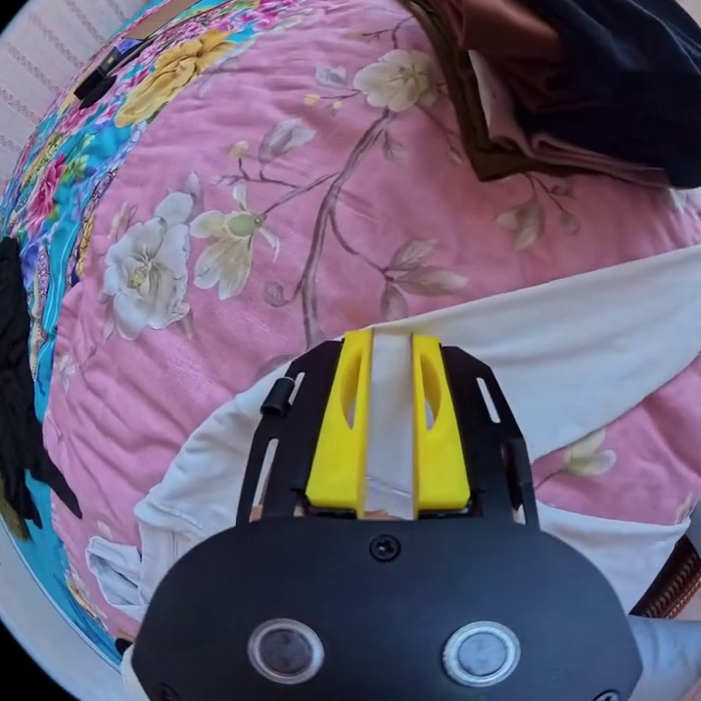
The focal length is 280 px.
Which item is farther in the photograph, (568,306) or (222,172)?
(222,172)

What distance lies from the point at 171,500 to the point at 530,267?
0.367m

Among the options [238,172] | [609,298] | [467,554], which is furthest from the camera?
[238,172]

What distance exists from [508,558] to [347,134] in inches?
11.06

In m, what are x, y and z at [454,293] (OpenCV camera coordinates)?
(0.077, -0.042, 0.192)

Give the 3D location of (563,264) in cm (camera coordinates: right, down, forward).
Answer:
(17.3, -7.0, 17.6)

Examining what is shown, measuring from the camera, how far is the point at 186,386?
219 mm

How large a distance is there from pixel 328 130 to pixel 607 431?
1.176ft

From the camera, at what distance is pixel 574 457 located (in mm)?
166

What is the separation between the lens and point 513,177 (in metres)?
0.187

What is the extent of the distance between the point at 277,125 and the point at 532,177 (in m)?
0.246

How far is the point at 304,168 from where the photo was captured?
0.202 m

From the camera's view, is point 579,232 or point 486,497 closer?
point 486,497

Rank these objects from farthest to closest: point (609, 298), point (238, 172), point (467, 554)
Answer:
point (238, 172)
point (609, 298)
point (467, 554)

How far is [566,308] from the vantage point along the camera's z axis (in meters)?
0.165

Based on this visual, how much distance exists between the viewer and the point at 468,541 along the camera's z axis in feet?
0.152

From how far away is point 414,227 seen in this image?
19.5 cm

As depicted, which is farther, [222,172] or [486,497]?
[222,172]

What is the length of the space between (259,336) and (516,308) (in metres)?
0.193

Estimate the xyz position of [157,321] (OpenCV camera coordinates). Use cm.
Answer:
(-17.8, -2.3, 22.2)

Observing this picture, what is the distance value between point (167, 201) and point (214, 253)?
0.098 metres

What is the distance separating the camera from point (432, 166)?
0.631 feet

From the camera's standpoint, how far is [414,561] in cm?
4.5
